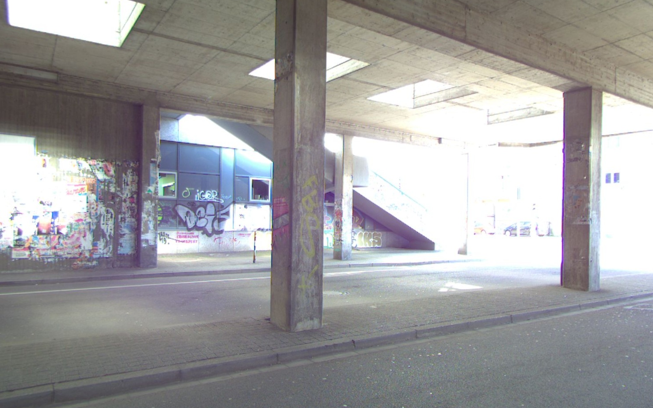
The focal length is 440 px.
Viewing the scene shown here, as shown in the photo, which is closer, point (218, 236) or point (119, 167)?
point (119, 167)

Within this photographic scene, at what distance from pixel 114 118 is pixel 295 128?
28.0ft

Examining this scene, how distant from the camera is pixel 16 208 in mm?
10247

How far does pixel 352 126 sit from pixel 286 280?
1189 cm

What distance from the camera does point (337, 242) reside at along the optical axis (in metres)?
16.0

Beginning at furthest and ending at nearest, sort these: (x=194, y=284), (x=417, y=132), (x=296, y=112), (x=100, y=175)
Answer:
(x=417, y=132)
(x=100, y=175)
(x=194, y=284)
(x=296, y=112)

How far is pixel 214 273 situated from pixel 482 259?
1084cm

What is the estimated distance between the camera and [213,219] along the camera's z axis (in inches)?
666

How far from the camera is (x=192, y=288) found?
28.1 feet

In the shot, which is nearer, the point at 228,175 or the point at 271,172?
the point at 271,172

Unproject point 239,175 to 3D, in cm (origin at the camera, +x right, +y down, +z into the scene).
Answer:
(-357, -111, 1759)

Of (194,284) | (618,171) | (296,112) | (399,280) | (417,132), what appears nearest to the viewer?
(296,112)

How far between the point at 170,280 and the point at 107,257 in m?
3.06

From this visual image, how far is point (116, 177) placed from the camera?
11.6 m

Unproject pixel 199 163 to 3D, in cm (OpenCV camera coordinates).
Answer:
(-496, -152, 1661)

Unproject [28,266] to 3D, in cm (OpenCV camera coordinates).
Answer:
(-752, 151, 1041)

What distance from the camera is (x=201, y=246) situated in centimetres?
1657

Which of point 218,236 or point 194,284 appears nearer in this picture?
point 194,284

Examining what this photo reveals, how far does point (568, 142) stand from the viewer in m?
9.67

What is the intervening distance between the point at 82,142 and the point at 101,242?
2.61 metres

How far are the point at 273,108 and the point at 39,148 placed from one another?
8.39 meters

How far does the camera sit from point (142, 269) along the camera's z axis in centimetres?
1091

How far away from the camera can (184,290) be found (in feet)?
27.9
